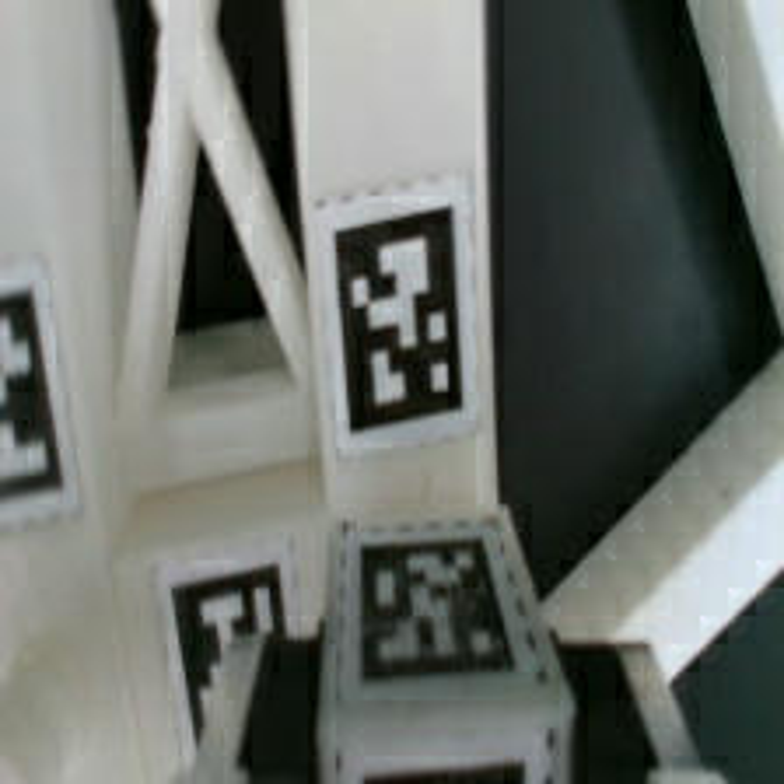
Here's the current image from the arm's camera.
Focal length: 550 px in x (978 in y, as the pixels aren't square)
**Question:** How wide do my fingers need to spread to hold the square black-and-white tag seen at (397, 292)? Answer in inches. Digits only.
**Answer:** 1.0

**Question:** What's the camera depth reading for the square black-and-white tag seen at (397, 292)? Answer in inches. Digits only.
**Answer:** 3.6

